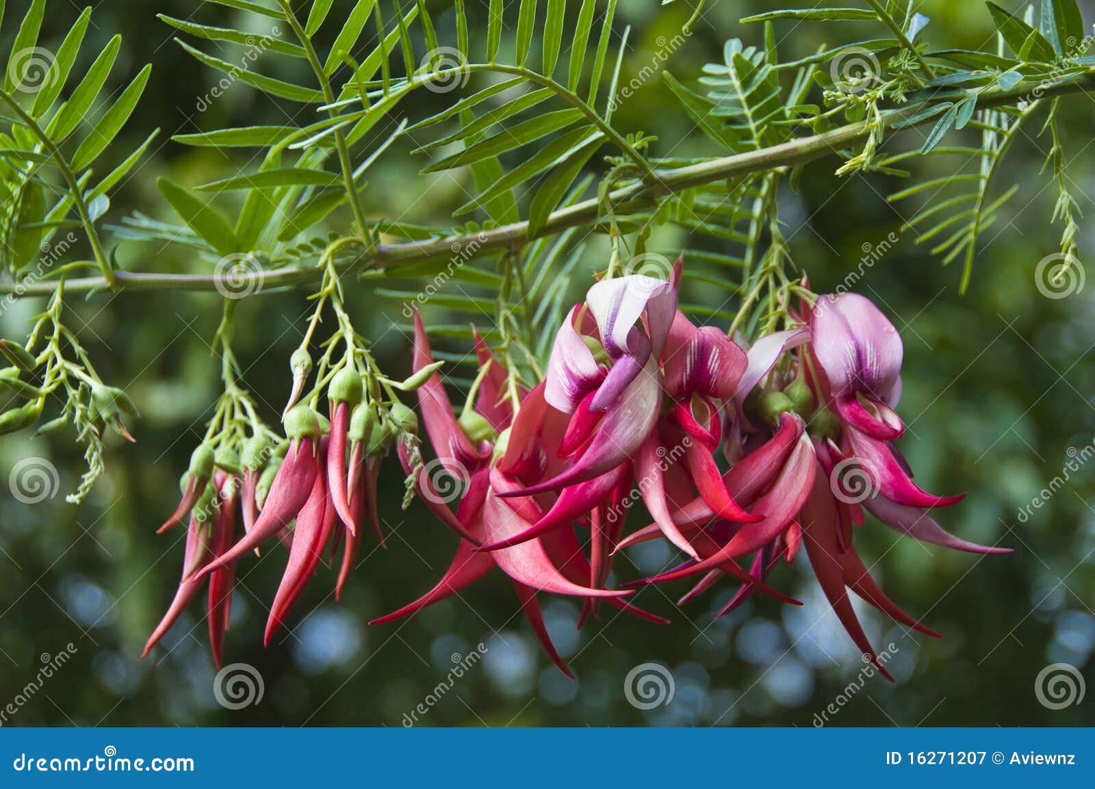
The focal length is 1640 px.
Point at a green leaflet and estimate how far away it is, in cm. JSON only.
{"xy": [509, 139], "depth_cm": 26.0}
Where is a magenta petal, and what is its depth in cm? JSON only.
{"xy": [613, 434], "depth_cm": 23.1}
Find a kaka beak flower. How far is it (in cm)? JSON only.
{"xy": [198, 559], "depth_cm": 26.8}
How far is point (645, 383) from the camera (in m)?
0.236
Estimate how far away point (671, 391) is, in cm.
24.0
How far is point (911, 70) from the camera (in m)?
0.252
